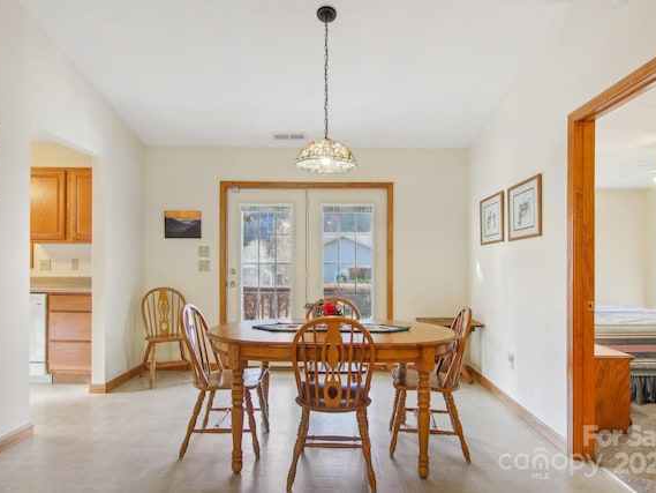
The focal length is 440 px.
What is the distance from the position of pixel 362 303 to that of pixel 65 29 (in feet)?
11.4

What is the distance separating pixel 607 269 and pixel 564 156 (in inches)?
201

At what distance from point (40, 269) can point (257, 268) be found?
231 cm

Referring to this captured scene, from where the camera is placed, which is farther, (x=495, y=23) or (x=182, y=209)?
(x=182, y=209)

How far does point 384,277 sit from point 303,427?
8.53ft

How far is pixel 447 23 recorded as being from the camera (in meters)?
2.98

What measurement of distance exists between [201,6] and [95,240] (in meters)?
2.21

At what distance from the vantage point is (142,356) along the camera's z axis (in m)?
4.66

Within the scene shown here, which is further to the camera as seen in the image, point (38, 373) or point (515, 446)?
point (38, 373)

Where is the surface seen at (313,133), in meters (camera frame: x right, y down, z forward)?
(-0.15, -1.13, 4.43)

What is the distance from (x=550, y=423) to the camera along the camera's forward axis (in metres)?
2.82

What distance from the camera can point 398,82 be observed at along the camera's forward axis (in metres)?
3.63

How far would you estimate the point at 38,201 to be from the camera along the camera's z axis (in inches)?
174

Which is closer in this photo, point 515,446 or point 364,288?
point 515,446

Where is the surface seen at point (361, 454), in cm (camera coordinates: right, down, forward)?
(20, 124, 264)

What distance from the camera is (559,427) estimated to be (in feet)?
8.87

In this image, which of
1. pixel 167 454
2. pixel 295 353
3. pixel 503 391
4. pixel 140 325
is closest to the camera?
pixel 295 353

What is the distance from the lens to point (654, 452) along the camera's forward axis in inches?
105

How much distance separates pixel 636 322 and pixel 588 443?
1784 mm

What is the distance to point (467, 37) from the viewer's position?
3.10 m

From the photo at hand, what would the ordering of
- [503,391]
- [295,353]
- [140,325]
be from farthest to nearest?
1. [140,325]
2. [503,391]
3. [295,353]

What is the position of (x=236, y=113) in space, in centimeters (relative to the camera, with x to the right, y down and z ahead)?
(-85, -123, 412)

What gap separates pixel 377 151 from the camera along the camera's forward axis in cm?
474
